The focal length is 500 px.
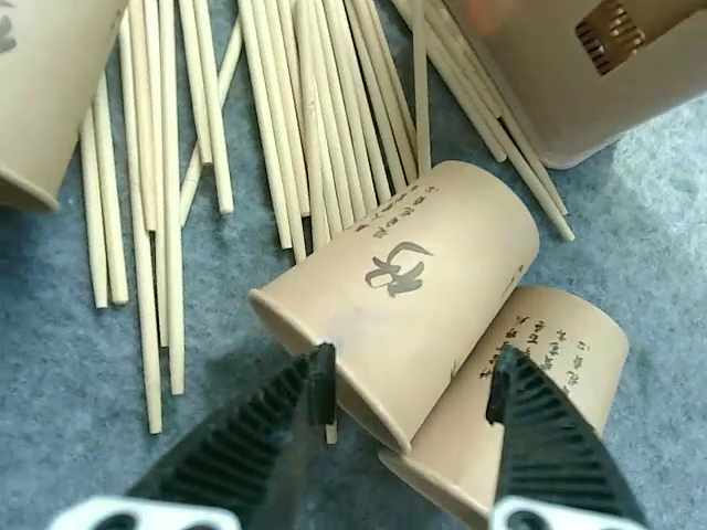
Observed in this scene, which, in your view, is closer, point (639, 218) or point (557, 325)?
point (557, 325)

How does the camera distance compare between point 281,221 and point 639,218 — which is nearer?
point 281,221

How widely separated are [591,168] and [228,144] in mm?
181

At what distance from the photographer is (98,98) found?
0.195 meters

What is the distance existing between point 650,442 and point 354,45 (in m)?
0.239

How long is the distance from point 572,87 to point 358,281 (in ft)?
0.457

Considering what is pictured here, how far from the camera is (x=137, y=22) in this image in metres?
0.201

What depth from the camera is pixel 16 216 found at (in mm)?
186

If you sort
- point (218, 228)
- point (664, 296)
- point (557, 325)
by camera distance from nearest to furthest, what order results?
point (557, 325) < point (218, 228) < point (664, 296)

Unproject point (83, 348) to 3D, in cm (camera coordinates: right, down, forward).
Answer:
(-10.5, 3.1, 18.6)

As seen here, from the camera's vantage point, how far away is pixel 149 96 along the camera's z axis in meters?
0.200

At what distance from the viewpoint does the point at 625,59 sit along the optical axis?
0.618 feet

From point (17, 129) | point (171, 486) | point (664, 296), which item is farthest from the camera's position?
point (664, 296)

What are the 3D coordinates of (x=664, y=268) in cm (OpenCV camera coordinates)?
(15.5, 0.2, 26.1)

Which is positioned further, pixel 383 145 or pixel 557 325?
pixel 383 145

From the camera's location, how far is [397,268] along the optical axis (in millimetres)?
153

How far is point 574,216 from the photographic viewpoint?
25.1 cm

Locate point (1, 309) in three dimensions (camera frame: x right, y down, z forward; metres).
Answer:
(-0.132, 0.016, 0.181)

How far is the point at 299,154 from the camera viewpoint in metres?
0.212

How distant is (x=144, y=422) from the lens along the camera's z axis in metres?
0.189

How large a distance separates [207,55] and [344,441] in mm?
169

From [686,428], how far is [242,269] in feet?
0.766

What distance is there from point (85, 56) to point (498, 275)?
15.1cm
